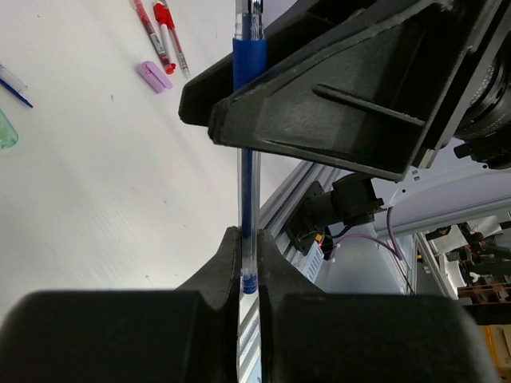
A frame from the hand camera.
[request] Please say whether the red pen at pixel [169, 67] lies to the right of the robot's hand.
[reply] no
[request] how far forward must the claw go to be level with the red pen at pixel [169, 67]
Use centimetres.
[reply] 33.8 cm or so.
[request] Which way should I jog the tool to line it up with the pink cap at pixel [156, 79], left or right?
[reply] Easy: left.
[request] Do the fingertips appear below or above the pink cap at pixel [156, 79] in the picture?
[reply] The fingertips appear below the pink cap at pixel [156, 79] in the picture.
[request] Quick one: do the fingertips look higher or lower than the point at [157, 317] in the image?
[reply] In the image, the fingertips appear higher than the point at [157, 317].
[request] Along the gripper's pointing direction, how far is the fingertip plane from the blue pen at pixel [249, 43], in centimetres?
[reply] The blue pen at pixel [249, 43] is 1.8 cm ahead.
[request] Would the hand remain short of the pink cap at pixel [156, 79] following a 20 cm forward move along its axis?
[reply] yes
